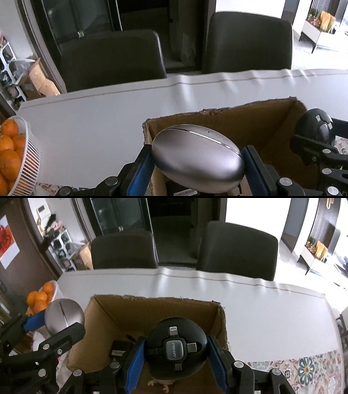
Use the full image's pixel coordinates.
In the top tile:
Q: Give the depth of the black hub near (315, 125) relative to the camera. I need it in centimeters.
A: Somewhere near 14.0 centimeters.
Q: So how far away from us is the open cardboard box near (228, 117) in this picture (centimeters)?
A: I'd estimate 24.0 centimeters.
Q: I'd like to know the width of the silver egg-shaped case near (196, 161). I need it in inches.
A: 1.6 inches, roughly.
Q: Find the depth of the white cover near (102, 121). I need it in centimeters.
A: Depth: 38.7 centimeters.
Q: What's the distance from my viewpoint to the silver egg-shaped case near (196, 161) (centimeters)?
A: It's 9.3 centimeters away.
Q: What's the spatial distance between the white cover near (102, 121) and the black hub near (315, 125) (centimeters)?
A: Looks like 43.5 centimeters.
